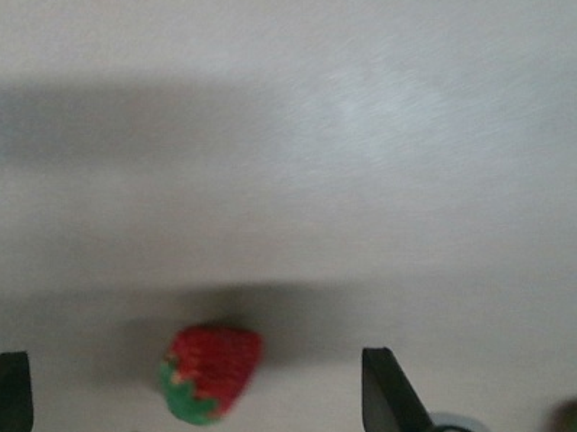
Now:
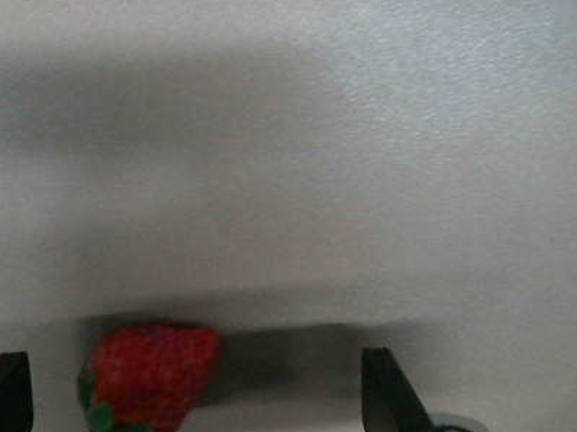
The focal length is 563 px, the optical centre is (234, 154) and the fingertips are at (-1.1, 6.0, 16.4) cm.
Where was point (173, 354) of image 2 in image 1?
[234, 349]
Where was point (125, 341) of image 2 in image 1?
[199, 336]
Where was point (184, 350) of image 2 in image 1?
[241, 346]
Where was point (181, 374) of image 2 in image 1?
[241, 364]
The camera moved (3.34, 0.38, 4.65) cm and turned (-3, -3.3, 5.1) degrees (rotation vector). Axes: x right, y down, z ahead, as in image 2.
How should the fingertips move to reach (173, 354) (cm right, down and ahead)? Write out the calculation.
Same point in image 1: (234, 349)
Lens distortion: small
With the camera's turn undone = (234, 349) rotated by (3, 3.3, -5.1) degrees = (282, 315)
Parallax in x = 282 - 173 = 109 px
Pixels from centre = 282 - 234 = 48 px
Depth = (focal length * move right - pixels from centre * move ahead) / parallax = (563 * 3.34 - 48 * 4.65) / 109 = (1880.42 - 223.2) / 109 = 1657.22 / 109 = 15.2 cm
Right of the camera = (x - centre x) * depth / focal length = (173 - 234) * 15.2 / 563 = -1.6 cm
Down from the camera = (y - centre y) * depth / focal length = (354 - 154) * 15.2 / 563 = 5.4 cm
Offset = (right, down, depth) - fingertips = (-1.6, 5.4, 15.2) - (-1.1, 6.0, 16.4) = (-0.5, -0.6, -1.2) cm
Between the fingers? yes
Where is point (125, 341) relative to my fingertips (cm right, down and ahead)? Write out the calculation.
Same point in image 1: (199, 336)
Lens distortion: small
With the camera's turn undone = (199, 336) rotated by (3, 3.3, -5.1) degrees = (246, 305)
Parallax in x = 246 - 125 = 121 px
Pixels from centre = 246 - 234 = 12 px
Depth = (focal length * move right - pixels from centre * move ahead) / parallax = (563 * 3.34 - 12 * 4.65) / 121 = (1880.42 - 55.8) / 121 = 1824.62 / 121 = 15.1 cm
Right of the camera = (x - centre x) * depth / focal length = (125 - 234) * 15.1 / 563 = -2.9 cm
Down from the camera = (y - centre y) * depth / focal length = (341 - 154) * 15.1 / 563 = 5.0 cm
Offset = (right, down, depth) - fingertips = (-2.9, 5.0, 15.1) - (-1.1, 6.0, 16.4) = (-1.8, -1.0, -1.3) cm
Between the fingers? maybe
